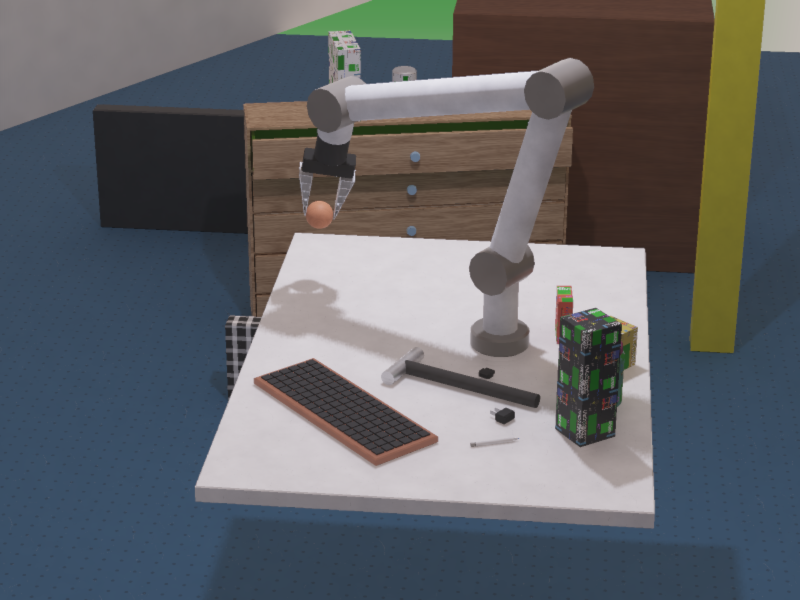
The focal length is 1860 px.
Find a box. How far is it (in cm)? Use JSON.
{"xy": [588, 376], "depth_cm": 301.7}
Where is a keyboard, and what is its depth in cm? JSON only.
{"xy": [346, 411], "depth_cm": 314.3}
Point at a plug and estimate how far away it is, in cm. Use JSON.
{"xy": [503, 415], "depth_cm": 313.2}
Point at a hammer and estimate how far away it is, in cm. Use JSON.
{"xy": [455, 379], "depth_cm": 324.3}
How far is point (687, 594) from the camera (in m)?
4.062
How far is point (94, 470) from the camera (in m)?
4.532
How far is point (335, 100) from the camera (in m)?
3.330
